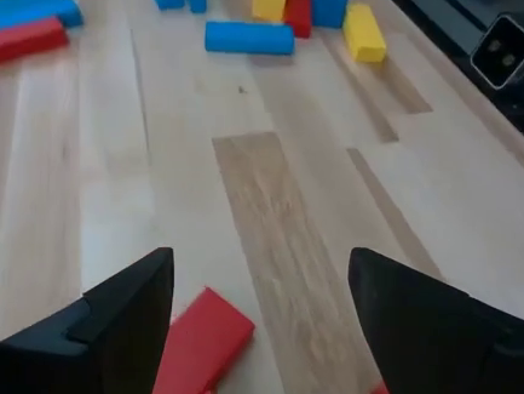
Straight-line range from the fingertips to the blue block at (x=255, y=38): 27 cm.
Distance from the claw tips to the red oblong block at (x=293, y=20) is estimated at 30 cm.
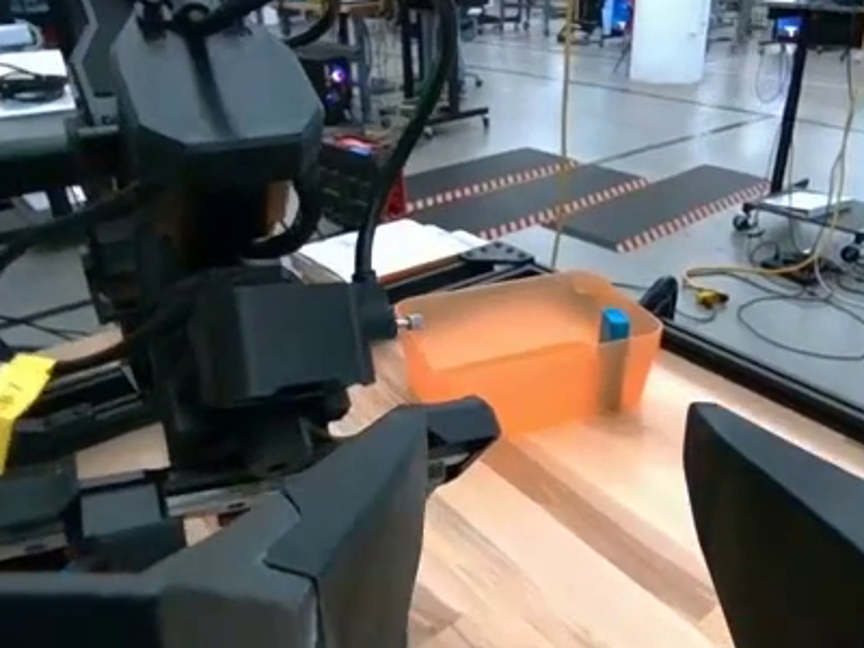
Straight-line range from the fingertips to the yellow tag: 17 cm.
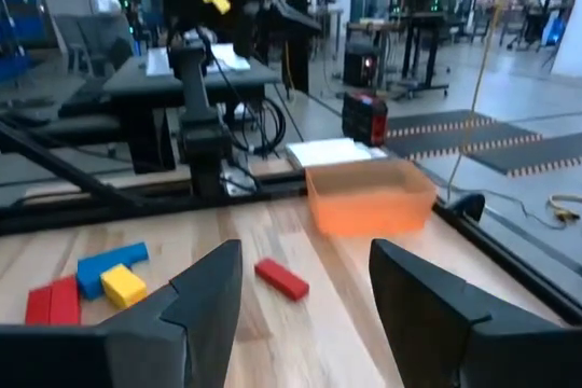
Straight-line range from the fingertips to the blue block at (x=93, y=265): 43 cm.
